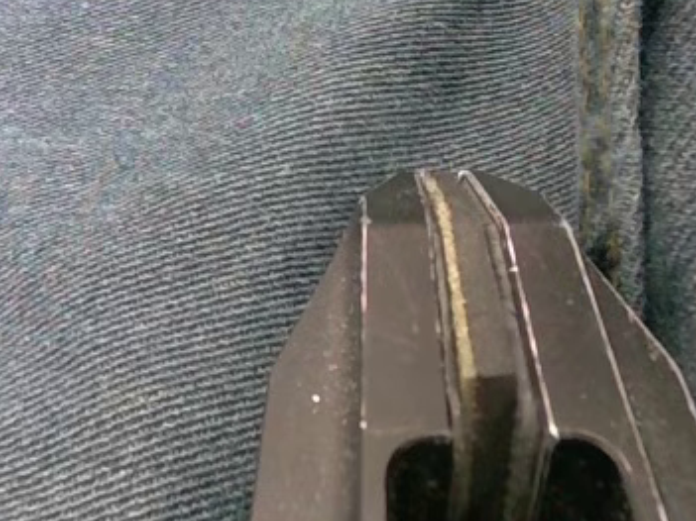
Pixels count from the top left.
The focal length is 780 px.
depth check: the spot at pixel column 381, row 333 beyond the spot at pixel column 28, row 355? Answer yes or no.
No.
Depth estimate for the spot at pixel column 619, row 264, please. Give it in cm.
Around 7.7 cm.
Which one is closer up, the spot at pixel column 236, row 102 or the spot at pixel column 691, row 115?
The spot at pixel column 691, row 115.
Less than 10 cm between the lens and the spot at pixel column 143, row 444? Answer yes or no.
Yes.
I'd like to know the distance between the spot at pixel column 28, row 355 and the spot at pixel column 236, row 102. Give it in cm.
Around 4.1 cm.
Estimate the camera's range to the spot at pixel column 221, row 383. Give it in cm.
Around 8.5 cm.
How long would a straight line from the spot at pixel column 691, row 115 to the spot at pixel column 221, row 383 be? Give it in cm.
Around 5.6 cm.
